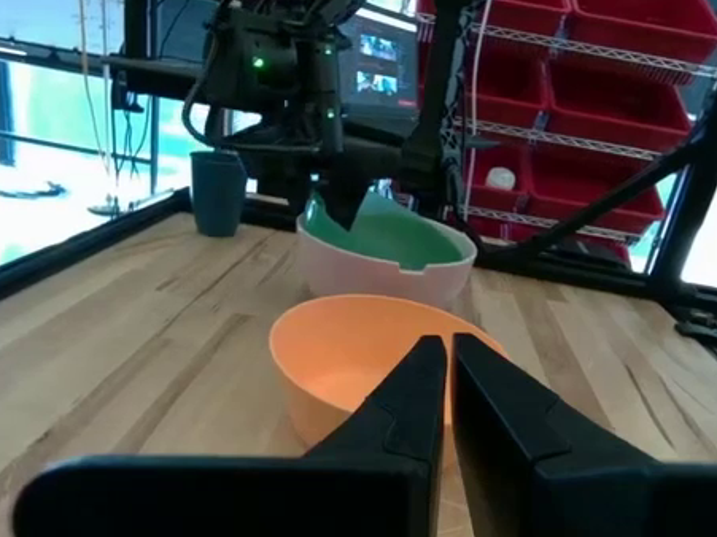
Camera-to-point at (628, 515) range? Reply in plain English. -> Roughly 38 mm from the viewpoint.
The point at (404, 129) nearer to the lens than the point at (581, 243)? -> no
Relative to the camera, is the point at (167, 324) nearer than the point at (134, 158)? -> yes
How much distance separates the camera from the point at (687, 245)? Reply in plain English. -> The depth is 726 mm.
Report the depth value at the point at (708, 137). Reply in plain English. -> Estimated at 660 mm.
